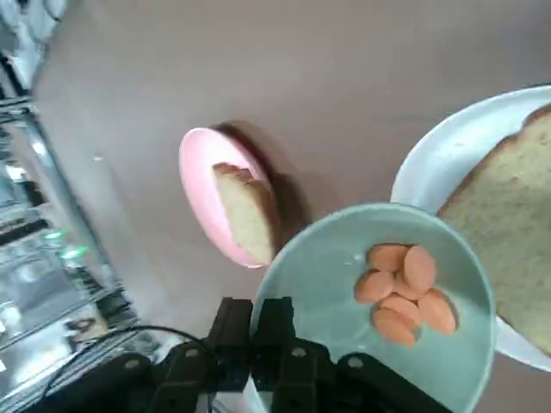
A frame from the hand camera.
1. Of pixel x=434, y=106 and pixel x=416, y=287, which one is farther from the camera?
pixel x=434, y=106
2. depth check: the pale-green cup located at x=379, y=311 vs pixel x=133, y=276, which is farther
pixel x=133, y=276
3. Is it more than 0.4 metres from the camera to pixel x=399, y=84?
no
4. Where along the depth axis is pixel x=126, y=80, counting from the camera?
0.567 metres
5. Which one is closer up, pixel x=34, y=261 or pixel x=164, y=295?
pixel x=164, y=295
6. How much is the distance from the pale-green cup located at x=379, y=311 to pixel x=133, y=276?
1.341 metres
